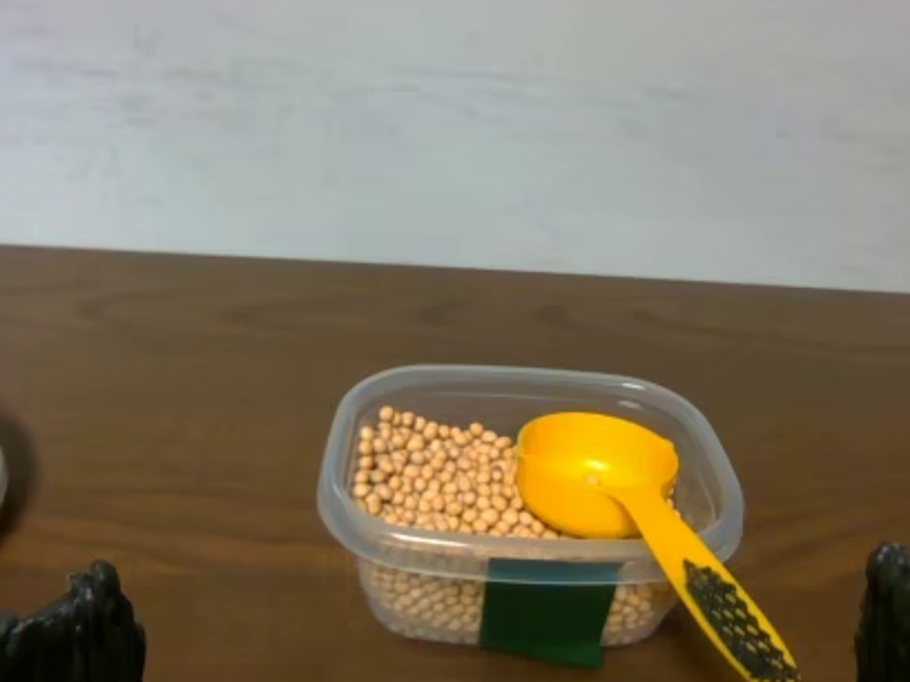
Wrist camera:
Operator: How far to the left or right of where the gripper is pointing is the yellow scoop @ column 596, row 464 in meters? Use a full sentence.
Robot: The off-center distance of the yellow scoop @ column 596, row 464 from the gripper centerline is 0.043 m to the right.
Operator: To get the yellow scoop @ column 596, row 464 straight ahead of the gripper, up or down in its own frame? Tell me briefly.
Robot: The gripper should go down.
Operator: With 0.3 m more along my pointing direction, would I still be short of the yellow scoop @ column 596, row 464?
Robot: No.
